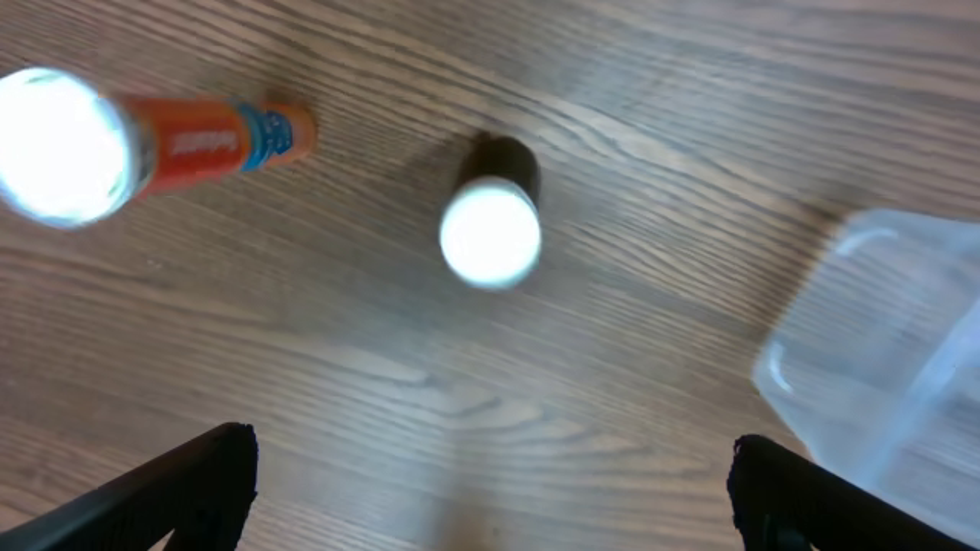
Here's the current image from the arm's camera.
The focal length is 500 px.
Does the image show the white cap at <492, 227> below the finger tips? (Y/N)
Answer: N.
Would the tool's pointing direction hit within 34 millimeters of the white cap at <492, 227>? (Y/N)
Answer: Y
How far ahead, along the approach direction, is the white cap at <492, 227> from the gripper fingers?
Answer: Ignoring sideways offset, the white cap at <492, 227> is ahead of the fingertips along the gripper's axis by 0.062 meters.
